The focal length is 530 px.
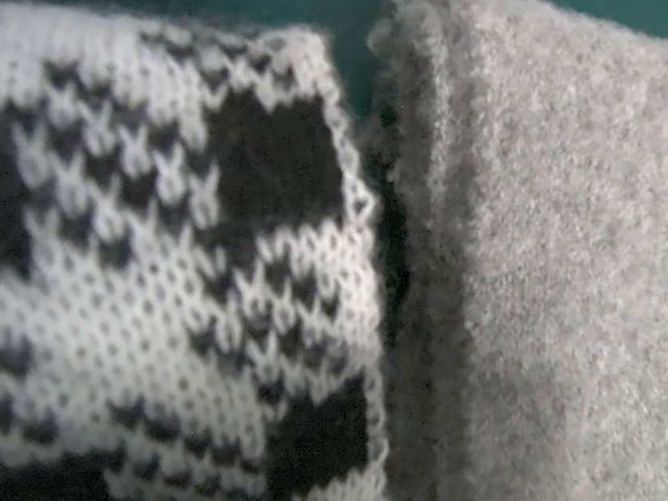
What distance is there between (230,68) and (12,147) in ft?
0.099

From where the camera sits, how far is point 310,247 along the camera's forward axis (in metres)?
0.091

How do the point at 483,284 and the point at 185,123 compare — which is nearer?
the point at 185,123

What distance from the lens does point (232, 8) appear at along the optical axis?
5.41 inches

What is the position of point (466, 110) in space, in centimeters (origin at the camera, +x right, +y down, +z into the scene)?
(2.8, -2.8, 11.1)

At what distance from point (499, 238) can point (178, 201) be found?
65 millimetres

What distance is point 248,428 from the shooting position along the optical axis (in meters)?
0.090

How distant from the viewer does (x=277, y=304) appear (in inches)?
3.54

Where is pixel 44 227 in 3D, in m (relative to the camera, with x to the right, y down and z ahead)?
(-0.037, -0.003, 0.085)

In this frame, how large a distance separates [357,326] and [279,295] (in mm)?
14

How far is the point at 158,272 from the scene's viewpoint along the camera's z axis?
87 mm

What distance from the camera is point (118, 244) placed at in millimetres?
86

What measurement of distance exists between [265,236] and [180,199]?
0.013 meters

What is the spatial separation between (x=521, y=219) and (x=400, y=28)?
50 mm

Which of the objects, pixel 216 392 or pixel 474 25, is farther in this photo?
pixel 474 25

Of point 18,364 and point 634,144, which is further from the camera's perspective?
point 634,144

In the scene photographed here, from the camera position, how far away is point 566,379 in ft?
0.396

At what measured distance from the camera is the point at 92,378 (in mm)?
86

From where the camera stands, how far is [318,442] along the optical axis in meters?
0.093

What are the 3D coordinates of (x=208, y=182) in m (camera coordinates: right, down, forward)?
(-0.017, -0.010, 0.088)
